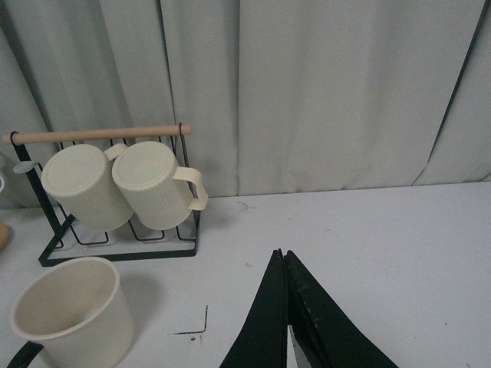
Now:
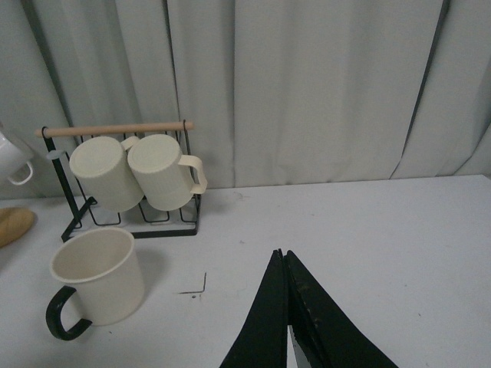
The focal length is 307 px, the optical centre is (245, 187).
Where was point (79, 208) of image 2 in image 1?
[61, 223]
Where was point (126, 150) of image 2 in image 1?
[111, 161]
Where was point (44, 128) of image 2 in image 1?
[13, 133]
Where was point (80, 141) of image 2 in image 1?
[60, 148]
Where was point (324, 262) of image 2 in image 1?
[346, 291]
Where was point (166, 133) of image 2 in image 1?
[159, 138]
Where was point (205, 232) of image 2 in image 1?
[205, 252]
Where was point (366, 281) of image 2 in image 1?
[397, 317]
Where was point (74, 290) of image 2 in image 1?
[41, 348]
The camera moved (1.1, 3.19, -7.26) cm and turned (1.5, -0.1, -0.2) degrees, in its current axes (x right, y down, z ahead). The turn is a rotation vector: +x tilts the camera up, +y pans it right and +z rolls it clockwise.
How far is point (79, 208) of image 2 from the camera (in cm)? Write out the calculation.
Match in image 1: (61, 223)
Lens distortion: small
Corrected for the turn = (61, 223) rotated by (-1.5, 0.1, 0.2) degrees = (61, 230)
Parallax in y = 230 - 208 = 22 px
Pixels from centre = 230 - 187 = 43 px
Depth = (focal length · move down - pixels from centre · move ahead) / parallax = (307 · 3.19 - 43 · (-7.26)) / 22 = (979.33 - (-312.18)) / 22 = 1291.51 / 22 = 58.7 cm
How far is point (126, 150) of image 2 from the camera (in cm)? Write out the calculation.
Match in image 1: (111, 161)
Lens distortion: small
Corrected for the turn = (111, 161) rotated by (-1.5, 0.1, 0.2) degrees = (112, 169)
Parallax in y = 169 - 150 = 19 px
Pixels from centre = 169 - 187 = -18 px
Depth = (focal length · move down - pixels from centre · move ahead) / parallax = (307 · 3.19 - (-18) · (-7.26)) / 19 = (979.33 - 130.68) / 19 = 848.65 / 19 = 44.7 cm
